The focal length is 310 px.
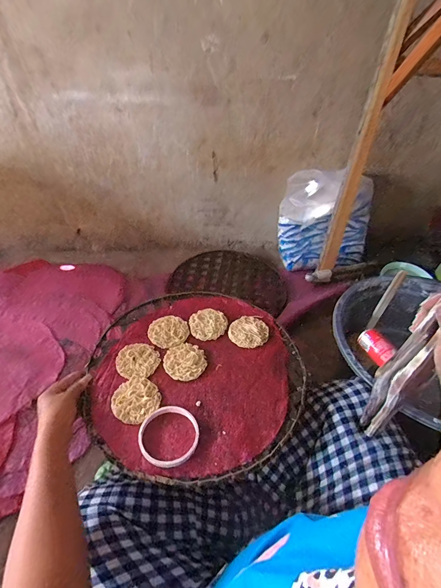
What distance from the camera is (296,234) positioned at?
101.8 cm

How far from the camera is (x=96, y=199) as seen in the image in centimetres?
105.3

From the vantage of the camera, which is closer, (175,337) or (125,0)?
(175,337)

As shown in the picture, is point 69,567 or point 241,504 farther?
point 241,504

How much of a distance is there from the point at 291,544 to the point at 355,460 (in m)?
0.200

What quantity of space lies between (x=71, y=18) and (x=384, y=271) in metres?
1.110

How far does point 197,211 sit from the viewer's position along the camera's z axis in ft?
3.564

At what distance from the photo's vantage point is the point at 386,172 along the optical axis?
103.8 centimetres

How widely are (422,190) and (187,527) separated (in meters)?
1.306

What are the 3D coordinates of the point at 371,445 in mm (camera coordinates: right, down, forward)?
(236, 237, 480)

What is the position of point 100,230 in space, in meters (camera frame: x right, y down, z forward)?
(-0.437, -0.231, 1.121)

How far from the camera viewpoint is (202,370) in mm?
553

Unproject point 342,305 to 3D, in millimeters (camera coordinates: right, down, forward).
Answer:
(287, 27, 726)

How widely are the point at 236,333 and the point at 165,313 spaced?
160 millimetres

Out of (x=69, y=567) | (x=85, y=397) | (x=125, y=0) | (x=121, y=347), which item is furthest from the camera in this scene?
(x=125, y=0)

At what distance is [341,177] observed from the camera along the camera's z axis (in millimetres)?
891

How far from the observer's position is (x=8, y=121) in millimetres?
893

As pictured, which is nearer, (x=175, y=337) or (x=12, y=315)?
(x=175, y=337)

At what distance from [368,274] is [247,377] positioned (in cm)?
71.6

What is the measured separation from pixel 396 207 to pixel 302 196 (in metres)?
0.326

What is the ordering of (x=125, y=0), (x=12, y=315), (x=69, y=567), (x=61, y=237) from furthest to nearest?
(x=61, y=237), (x=12, y=315), (x=125, y=0), (x=69, y=567)

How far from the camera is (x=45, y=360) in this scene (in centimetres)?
79.7

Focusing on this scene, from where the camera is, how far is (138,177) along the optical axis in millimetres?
1007
